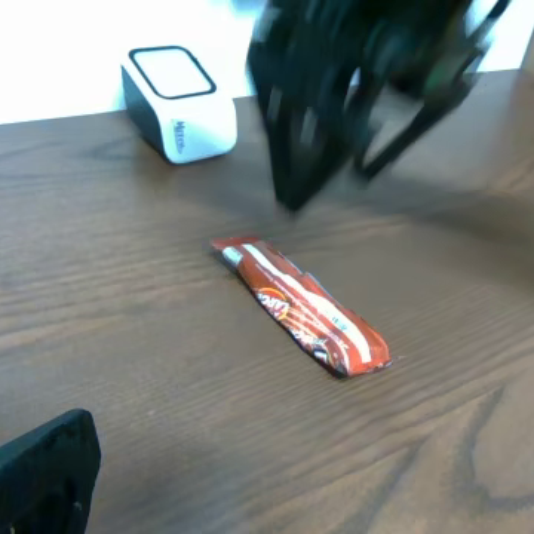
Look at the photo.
<question>whats the distance gripper tips -> the red packet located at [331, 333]
Measure in inches.</question>
<answer>9.2 inches from the fingertips.</answer>
